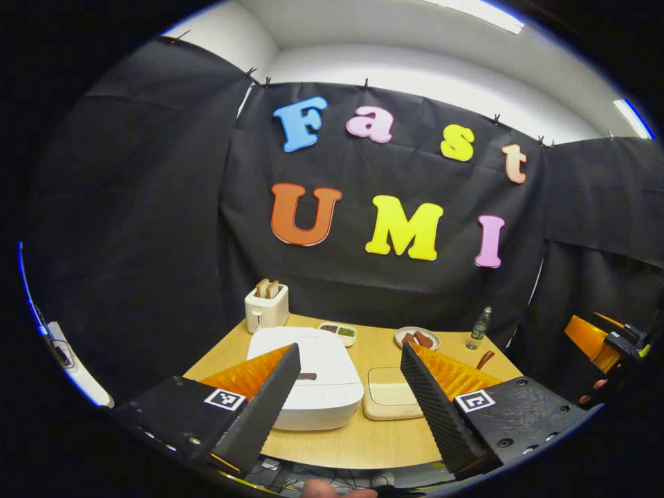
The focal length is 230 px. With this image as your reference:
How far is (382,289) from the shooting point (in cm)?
97.0

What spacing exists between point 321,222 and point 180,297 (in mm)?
733

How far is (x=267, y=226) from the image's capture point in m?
0.965

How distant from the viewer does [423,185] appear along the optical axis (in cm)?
88.1

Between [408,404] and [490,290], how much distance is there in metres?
0.841

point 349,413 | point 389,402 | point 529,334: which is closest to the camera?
point 349,413

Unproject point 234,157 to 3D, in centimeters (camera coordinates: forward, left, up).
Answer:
(89.2, 47.2, 48.4)

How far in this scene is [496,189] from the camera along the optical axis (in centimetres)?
83.2

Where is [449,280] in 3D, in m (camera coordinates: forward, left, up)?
(0.933, -0.552, -0.172)

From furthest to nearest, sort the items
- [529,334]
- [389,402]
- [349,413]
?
1. [529,334]
2. [389,402]
3. [349,413]

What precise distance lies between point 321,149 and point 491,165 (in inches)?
33.01

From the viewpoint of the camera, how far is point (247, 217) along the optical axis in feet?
3.122

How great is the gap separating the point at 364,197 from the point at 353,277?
40.4cm

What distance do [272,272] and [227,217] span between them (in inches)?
14.12

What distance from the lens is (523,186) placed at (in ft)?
2.609

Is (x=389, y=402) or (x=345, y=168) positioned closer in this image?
(x=389, y=402)

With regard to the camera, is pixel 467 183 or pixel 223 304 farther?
pixel 223 304

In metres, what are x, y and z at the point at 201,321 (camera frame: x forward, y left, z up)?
(0.875, 0.636, -0.383)

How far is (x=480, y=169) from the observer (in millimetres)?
826

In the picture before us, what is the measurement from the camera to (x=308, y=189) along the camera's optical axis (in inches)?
36.72

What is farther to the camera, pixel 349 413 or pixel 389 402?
pixel 389 402

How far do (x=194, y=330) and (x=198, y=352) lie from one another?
14.1 cm

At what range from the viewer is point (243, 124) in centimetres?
86.3
